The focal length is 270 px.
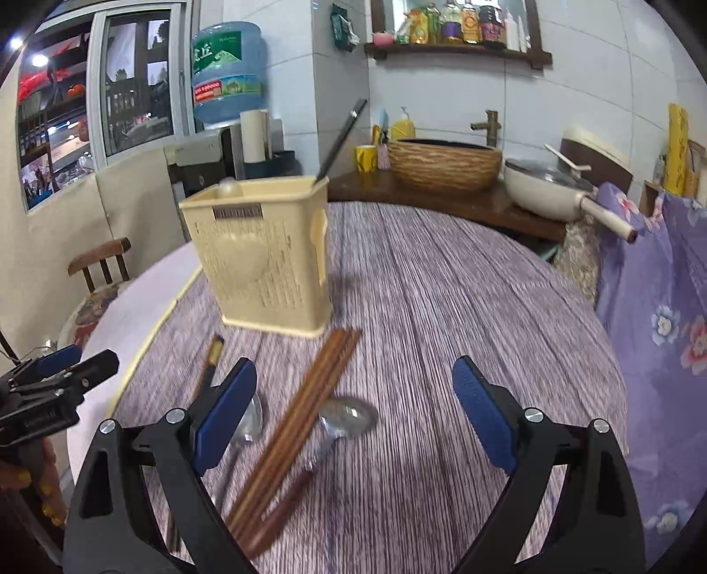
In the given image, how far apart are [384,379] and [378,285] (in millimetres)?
150

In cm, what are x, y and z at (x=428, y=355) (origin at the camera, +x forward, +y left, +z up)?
(25.9, -7.4, -7.0)

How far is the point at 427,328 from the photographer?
0.291m

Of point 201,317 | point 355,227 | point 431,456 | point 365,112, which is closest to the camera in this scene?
point 431,456

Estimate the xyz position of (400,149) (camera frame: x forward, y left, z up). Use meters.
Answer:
(0.713, -0.133, 0.394)

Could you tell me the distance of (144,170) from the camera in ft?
2.318

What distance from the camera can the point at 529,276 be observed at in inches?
14.42

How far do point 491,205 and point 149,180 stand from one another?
1.142 metres

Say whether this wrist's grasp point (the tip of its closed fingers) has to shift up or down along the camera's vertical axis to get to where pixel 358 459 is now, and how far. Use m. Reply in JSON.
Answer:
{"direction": "down", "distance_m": 0.095}

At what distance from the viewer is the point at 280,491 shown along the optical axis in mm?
150

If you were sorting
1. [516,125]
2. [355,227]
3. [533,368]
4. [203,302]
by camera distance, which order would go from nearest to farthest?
[533,368] → [203,302] → [355,227] → [516,125]

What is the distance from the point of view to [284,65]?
2.297ft

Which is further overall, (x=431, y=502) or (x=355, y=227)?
(x=355, y=227)

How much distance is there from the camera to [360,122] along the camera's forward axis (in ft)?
3.294

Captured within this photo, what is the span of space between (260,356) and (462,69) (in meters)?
1.177

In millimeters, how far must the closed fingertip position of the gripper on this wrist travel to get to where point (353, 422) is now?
105

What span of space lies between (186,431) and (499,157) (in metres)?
0.881

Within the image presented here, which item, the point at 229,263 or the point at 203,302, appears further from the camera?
the point at 203,302

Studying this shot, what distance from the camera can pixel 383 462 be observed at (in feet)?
0.562

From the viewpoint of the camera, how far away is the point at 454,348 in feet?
0.865

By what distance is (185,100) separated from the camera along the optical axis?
2.482 feet

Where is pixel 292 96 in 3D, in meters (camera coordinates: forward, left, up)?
(0.763, 0.217, 0.659)

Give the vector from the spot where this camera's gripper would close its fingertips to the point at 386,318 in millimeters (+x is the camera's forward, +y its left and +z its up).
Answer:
(177, -35, -1)

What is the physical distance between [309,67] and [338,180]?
1.415 feet

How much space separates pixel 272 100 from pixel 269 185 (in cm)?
81.6

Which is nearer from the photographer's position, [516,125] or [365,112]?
[516,125]

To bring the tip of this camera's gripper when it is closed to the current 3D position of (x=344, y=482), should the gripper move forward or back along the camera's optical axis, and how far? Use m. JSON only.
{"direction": "forward", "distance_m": 0.030}
